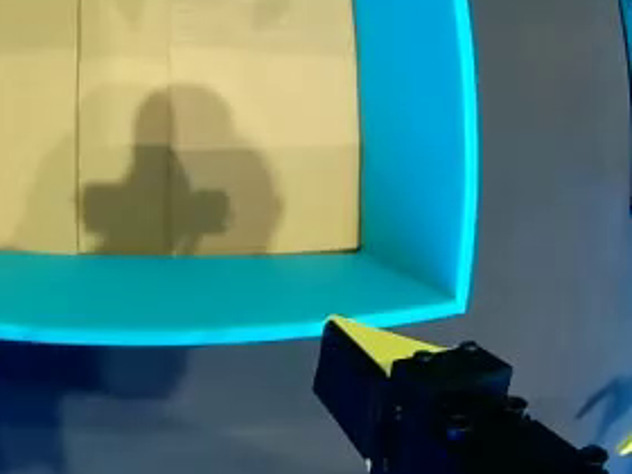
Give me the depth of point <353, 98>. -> Somewhere near 0.359 m.
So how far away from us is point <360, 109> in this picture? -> Point <360, 109> sits about 0.361 m away.
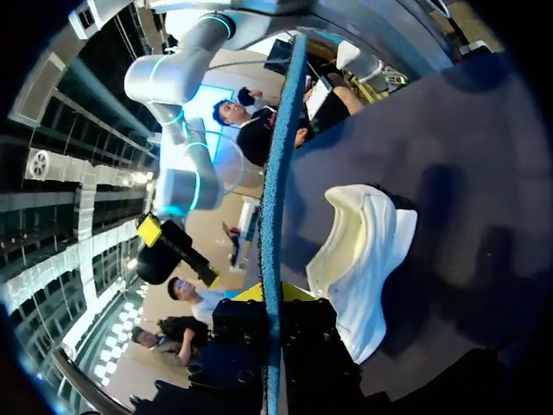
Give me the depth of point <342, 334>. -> Somewhere near 0.177 m.
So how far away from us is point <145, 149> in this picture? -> Point <145, 149> sits about 4.998 m away.
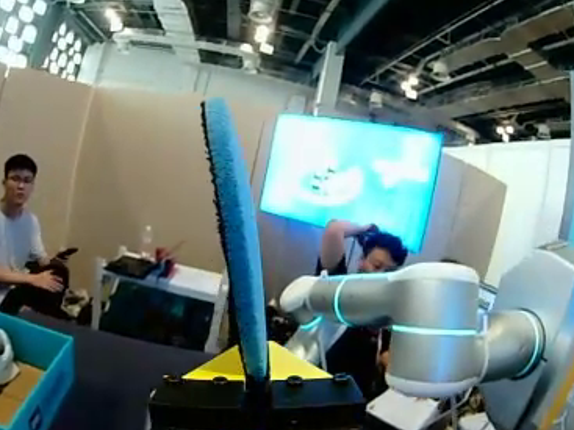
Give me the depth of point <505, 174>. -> Somewhere near 2.845 m.
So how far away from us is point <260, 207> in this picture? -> Point <260, 207> sits about 2.194 m away.
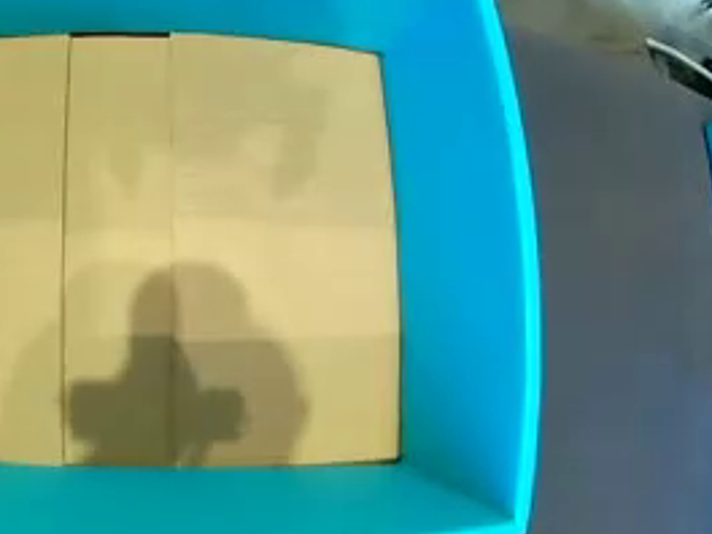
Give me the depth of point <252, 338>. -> Somewhere near 0.336 m.
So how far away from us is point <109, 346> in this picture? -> Point <109, 346> sits about 0.306 m away.
